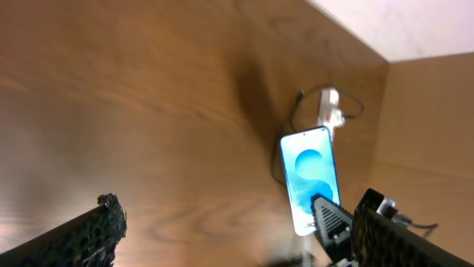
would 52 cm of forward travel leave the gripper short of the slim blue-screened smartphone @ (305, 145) no
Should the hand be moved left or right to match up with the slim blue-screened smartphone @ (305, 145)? right
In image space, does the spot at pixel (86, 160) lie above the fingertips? yes
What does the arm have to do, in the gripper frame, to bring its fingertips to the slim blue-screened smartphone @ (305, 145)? 9.4 cm right, then 9.2 cm down, then 22.6 cm forward
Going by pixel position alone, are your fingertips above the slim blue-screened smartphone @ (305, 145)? no
